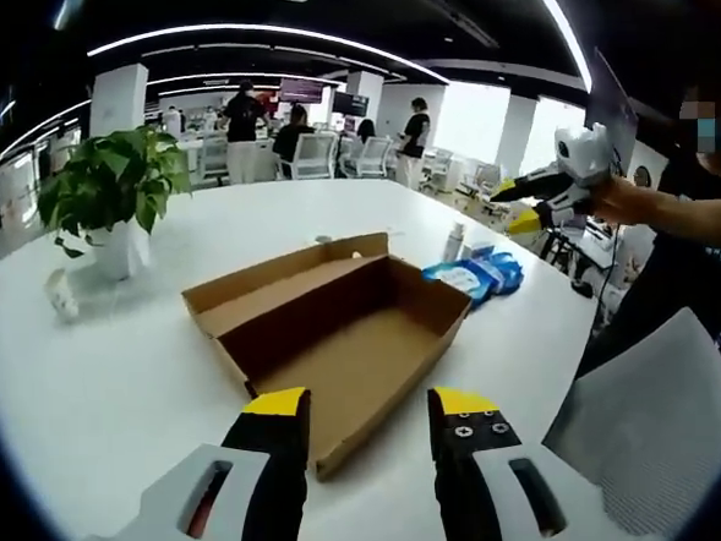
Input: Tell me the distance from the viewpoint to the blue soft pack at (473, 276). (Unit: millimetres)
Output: 519mm
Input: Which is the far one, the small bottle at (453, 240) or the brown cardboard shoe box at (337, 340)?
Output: the small bottle
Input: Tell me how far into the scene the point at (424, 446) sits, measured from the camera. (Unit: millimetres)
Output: 236mm
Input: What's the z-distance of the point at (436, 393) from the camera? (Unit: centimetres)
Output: 10.1cm
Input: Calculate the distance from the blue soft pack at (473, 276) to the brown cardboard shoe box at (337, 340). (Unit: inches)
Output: 13.0in
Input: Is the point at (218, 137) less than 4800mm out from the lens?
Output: yep
